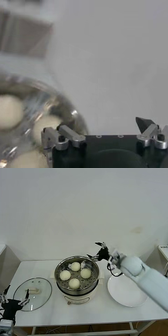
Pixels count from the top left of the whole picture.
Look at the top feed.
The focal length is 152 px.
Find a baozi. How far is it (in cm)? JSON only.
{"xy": [3, 110], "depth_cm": 30.9}
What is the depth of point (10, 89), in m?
0.363
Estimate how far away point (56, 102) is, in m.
0.381
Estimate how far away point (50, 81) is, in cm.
76.1
